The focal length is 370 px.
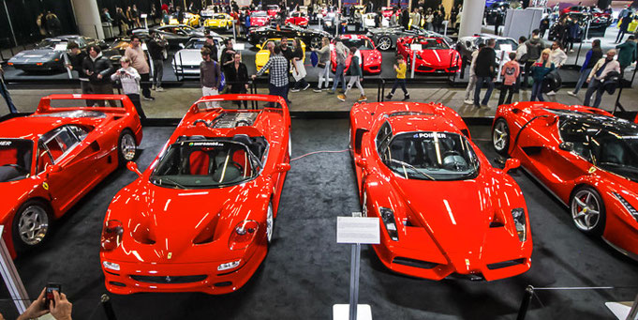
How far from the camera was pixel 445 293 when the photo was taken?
144 inches

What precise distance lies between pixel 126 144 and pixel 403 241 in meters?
5.05

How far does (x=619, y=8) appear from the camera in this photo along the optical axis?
31.2m

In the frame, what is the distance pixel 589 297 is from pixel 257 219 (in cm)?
334

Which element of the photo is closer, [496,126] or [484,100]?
[496,126]

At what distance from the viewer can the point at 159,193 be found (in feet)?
13.0

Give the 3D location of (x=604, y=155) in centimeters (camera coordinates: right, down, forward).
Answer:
(365, -6, 474)

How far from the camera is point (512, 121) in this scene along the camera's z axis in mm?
6305

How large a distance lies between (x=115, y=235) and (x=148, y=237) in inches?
11.4

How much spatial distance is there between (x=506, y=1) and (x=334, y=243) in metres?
31.4

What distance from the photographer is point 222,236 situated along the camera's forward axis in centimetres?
352

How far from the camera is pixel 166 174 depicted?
14.2 feet

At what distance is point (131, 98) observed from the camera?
7.62 metres

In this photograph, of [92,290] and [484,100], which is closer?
[92,290]

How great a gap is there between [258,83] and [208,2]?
1241 inches

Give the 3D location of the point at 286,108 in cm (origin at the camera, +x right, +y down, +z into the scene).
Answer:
(-54, -85, 611)

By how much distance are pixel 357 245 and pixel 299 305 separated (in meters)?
1.26

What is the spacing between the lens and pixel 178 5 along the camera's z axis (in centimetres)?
3359

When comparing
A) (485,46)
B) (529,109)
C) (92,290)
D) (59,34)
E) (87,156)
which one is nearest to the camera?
(92,290)

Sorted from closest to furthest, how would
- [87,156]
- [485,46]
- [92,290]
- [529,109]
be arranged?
[92,290]
[87,156]
[529,109]
[485,46]

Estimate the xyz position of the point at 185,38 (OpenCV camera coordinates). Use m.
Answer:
(-5.65, -5.10, 15.66)

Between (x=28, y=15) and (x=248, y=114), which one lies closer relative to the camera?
(x=248, y=114)

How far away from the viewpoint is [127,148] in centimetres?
637
